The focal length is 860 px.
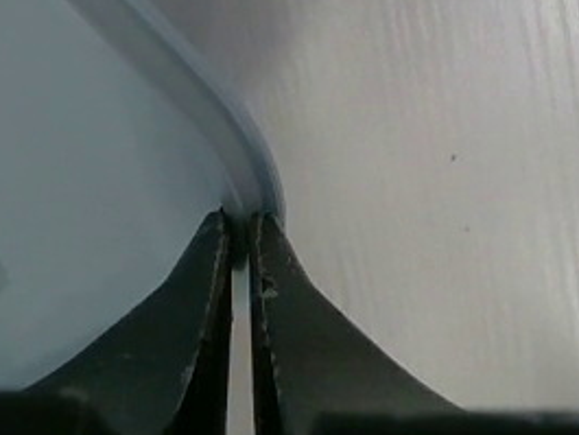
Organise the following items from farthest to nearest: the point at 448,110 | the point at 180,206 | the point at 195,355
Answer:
1. the point at 448,110
2. the point at 180,206
3. the point at 195,355

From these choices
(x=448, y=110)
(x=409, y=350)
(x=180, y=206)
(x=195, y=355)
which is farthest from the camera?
(x=409, y=350)

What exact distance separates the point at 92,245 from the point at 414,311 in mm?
99

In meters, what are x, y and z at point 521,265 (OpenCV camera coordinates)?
(0.061, 0.012, 0.233)

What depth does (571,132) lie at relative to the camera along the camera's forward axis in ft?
0.682

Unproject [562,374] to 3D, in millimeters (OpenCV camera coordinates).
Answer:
(78, 45, 257)

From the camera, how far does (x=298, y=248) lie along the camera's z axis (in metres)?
0.234

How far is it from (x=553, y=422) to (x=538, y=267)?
0.206 m

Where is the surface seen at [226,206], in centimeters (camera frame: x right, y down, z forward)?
(-1.2, -0.2, 15.7)

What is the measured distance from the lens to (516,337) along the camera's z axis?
0.816 feet

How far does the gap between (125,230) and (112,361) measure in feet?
0.318

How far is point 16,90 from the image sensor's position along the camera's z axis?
6.64 inches

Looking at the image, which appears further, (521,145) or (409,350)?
(409,350)

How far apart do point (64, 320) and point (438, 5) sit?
11.3 centimetres

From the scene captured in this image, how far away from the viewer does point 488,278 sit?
0.776ft

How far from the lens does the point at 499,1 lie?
0.189 metres

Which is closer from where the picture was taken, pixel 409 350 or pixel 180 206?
pixel 180 206

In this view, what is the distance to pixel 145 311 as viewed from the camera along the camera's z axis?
9.9 centimetres

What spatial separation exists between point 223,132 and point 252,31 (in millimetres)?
50

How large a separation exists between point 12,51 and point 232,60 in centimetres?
5.6

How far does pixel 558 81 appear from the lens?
200 mm

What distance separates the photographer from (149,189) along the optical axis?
0.169 metres

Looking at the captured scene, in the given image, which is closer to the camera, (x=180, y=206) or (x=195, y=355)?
(x=195, y=355)
